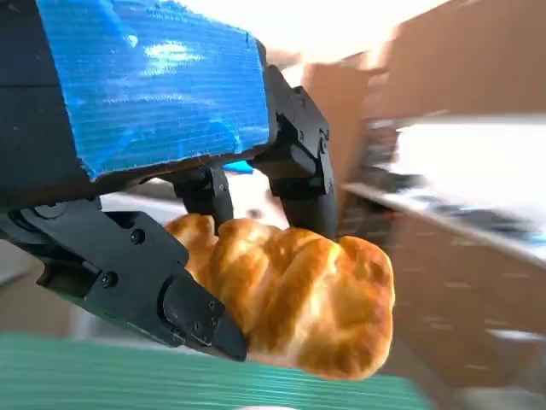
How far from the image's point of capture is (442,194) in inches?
103.32

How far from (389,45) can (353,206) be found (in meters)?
1.675

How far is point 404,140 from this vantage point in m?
3.232

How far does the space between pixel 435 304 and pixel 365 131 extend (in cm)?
215.8

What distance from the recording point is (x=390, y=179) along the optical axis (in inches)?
127.29

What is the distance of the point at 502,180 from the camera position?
7.065 ft

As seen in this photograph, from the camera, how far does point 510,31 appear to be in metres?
1.993

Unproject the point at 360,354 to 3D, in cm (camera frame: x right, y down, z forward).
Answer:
(3.7, 6.2, 13.9)

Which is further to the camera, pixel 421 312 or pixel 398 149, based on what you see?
pixel 398 149

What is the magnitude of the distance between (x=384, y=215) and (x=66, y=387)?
2.778 meters

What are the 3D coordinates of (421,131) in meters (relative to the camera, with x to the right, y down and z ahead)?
(1.357, -0.688, 3.017)

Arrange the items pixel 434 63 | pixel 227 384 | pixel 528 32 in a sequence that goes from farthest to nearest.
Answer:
pixel 434 63 → pixel 528 32 → pixel 227 384

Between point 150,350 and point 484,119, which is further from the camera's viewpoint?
point 484,119

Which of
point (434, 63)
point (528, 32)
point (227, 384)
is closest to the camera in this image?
point (227, 384)

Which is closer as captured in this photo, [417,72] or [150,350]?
[150,350]

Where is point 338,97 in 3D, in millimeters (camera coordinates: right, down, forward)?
(704, -1161, 3552)

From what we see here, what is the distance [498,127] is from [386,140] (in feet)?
4.182

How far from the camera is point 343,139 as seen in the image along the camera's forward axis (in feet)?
11.972

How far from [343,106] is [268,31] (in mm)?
1477

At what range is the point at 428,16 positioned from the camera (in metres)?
2.813

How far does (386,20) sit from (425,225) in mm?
2778

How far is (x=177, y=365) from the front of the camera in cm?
43.0

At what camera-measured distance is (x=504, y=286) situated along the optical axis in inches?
64.61
